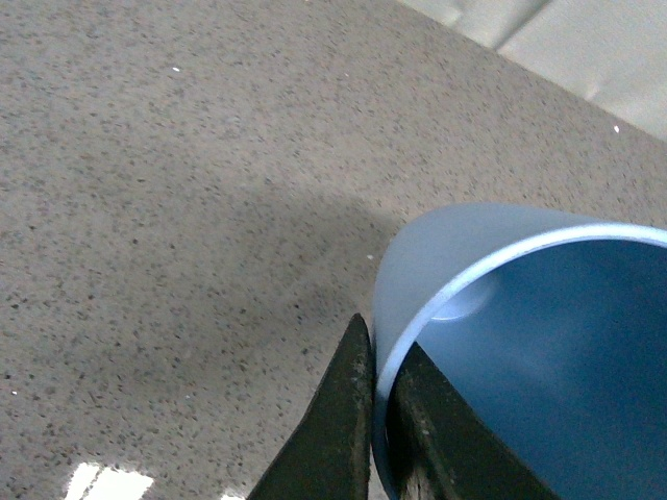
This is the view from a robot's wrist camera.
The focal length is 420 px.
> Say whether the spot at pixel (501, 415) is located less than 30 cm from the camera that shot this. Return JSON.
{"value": true}
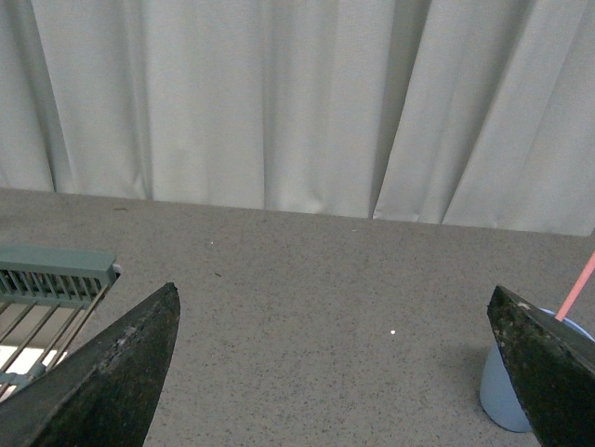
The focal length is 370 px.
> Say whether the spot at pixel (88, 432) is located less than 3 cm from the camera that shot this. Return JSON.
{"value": false}
